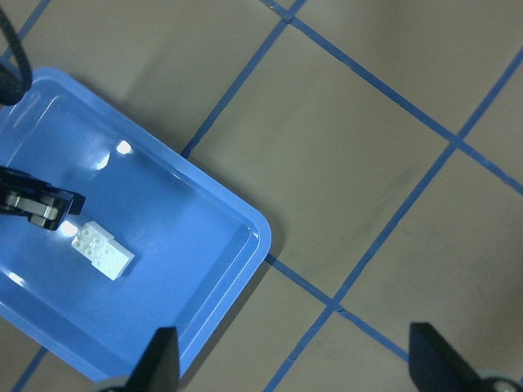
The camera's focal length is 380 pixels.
The blue tray at (x=198, y=241) appears at a camera distance of 446mm.
The side offset from the fingertips to the blue tray at (x=198, y=241) works out to 90mm to the left.
